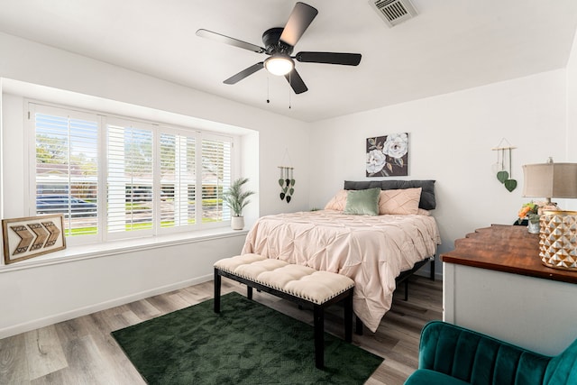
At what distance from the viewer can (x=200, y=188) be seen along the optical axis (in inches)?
160

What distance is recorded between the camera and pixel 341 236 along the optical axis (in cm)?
236

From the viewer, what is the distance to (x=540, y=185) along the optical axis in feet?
4.32

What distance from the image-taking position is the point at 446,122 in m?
3.63

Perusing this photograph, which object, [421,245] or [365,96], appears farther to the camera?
[365,96]

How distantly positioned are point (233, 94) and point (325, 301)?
290 cm

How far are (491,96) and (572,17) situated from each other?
1345mm

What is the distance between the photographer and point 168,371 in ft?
5.91

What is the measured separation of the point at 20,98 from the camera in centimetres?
266

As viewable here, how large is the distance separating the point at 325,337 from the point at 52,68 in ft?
11.0

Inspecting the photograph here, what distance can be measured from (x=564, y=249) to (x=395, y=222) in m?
1.82

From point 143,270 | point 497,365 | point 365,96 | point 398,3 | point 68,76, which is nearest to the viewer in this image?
point 497,365

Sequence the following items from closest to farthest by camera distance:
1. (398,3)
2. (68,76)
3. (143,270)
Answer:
(398,3), (68,76), (143,270)

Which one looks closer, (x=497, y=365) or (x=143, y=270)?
(x=497, y=365)

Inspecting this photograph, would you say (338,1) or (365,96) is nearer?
(338,1)

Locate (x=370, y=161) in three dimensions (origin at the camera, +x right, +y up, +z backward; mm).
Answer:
(1311, 492, -4332)

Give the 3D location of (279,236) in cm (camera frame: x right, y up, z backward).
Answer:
(-10, -47, -286)

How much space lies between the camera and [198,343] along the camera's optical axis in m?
2.13

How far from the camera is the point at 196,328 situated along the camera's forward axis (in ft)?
7.69

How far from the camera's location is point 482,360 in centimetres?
106

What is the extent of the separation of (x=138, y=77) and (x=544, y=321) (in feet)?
12.2

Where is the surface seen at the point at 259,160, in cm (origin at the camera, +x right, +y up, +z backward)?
(-47, 51, -432)

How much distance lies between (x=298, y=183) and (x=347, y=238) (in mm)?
2763
